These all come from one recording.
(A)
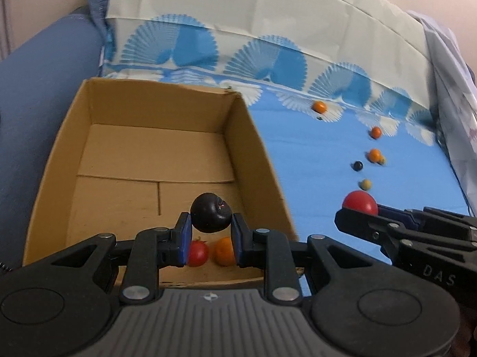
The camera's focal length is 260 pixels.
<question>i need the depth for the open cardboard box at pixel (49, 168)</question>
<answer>Around 9.9in.</answer>
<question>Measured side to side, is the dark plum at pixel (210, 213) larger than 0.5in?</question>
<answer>Yes</answer>
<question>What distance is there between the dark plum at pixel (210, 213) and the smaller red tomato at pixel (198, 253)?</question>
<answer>Best guess: 7.4in.</answer>
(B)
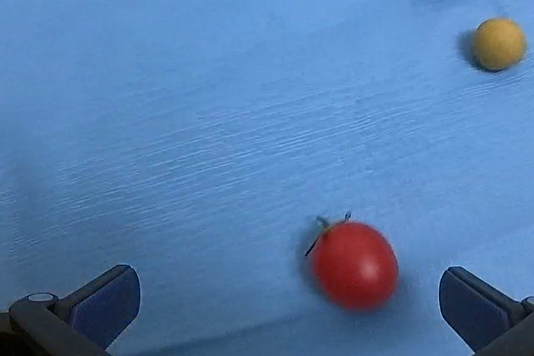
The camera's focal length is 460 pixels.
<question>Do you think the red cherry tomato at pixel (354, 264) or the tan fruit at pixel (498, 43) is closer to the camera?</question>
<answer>The nearer one is the red cherry tomato.</answer>
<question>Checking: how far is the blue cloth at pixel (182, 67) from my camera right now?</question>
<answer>Roughly 8.7in.</answer>
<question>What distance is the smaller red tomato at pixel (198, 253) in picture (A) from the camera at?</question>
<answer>12.2in, roughly.</answer>
